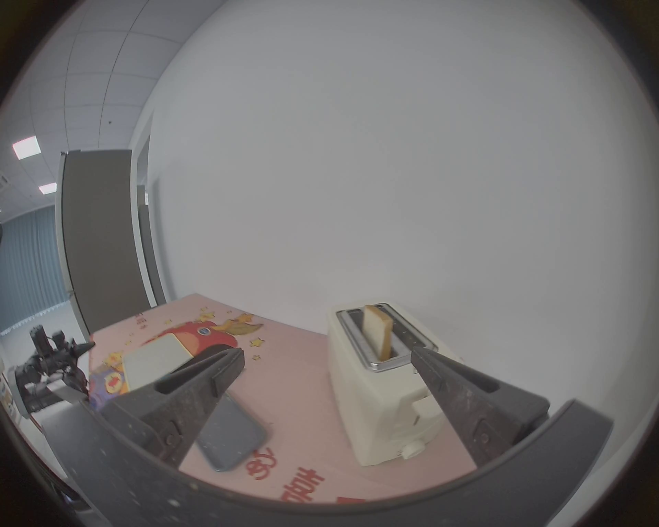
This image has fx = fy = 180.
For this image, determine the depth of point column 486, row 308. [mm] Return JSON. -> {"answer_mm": 285}
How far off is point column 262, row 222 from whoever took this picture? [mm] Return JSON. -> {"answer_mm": 498}
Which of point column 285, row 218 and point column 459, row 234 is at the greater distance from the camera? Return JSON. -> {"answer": "point column 285, row 218"}
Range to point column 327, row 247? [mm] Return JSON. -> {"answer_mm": 423}
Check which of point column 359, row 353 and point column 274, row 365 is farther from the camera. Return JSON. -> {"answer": "point column 274, row 365"}
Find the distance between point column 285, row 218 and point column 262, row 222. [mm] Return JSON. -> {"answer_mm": 87}
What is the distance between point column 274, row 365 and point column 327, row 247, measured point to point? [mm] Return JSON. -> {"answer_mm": 308}
